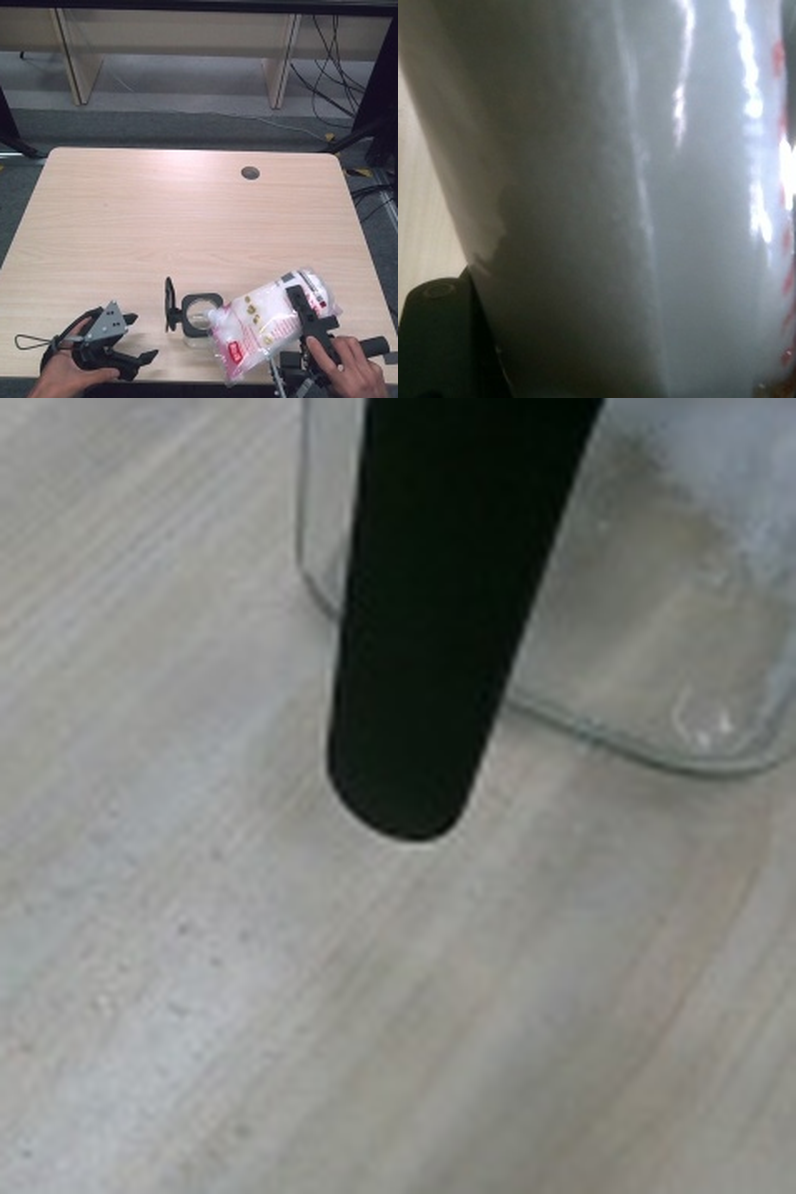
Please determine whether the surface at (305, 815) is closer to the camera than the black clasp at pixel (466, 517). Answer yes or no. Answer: No
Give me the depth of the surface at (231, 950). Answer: 6.0 inches
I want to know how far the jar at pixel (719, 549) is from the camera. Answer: 5.8 inches
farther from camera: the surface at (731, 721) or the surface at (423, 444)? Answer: The surface at (731, 721)
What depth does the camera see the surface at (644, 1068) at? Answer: 5.9 inches
